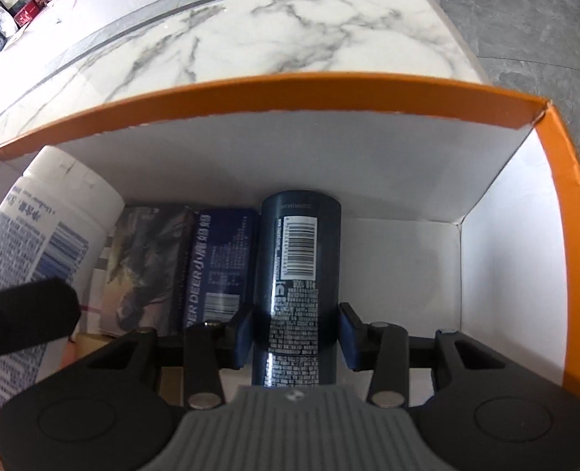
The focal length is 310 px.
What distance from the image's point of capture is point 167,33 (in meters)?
0.309

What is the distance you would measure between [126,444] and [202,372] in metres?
0.027

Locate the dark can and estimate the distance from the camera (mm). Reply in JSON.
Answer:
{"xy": [298, 276], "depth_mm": 129}

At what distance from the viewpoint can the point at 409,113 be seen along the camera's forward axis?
0.093 m

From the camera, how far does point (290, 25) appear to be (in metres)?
0.267

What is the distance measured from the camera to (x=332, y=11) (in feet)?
0.874

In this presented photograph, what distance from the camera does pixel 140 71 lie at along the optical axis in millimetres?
291

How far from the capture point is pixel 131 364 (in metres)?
0.066

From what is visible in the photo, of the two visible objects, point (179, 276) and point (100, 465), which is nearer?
point (100, 465)

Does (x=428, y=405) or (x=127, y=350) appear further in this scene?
(x=127, y=350)

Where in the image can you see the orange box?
(344,93)

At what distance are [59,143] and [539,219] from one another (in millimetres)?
215

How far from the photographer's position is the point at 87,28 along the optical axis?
1.165 m

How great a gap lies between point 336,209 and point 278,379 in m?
0.080

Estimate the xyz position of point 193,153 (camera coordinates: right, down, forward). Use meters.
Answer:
(-0.044, -0.037, 0.134)

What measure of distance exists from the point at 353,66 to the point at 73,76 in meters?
0.401

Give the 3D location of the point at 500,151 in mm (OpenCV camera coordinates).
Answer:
(82, -33, 99)

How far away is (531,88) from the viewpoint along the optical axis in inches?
25.36

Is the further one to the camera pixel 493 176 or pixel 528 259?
pixel 493 176
